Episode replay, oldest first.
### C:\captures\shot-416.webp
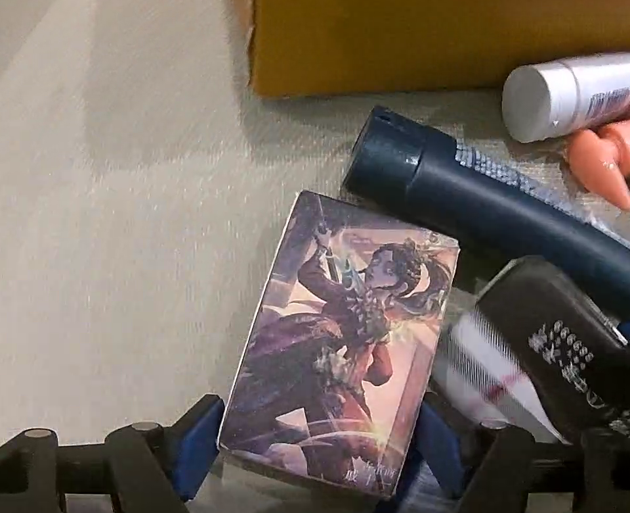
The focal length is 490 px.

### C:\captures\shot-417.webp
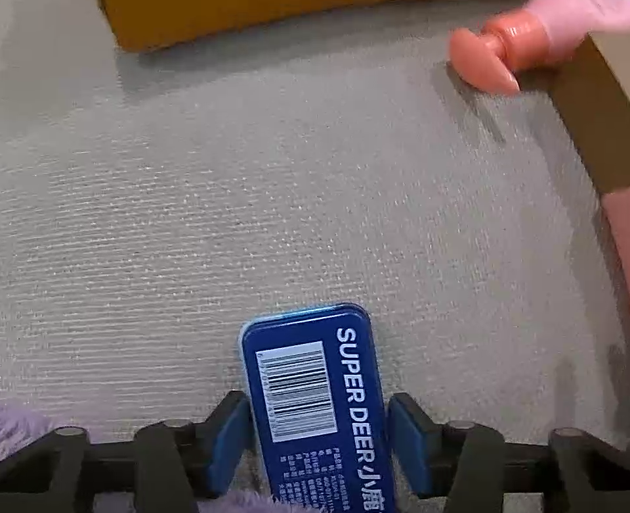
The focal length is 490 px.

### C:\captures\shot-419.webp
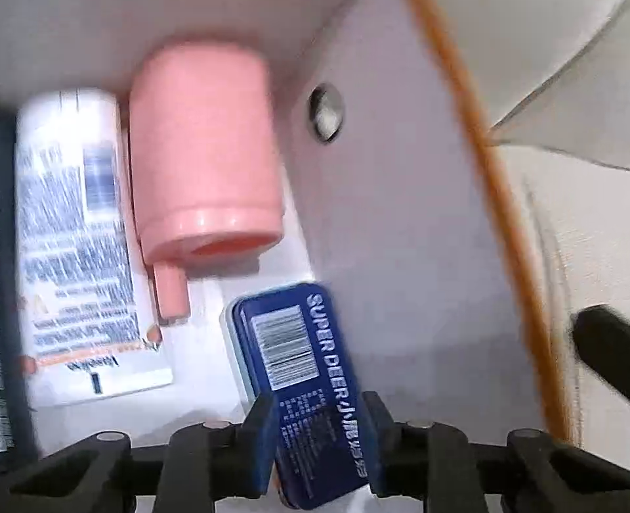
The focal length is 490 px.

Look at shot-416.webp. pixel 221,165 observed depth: 179 mm
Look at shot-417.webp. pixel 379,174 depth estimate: 184 mm
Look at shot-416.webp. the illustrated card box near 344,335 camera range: 136 mm
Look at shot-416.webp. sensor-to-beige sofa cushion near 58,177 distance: 173 mm
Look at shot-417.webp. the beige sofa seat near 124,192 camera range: 181 mm
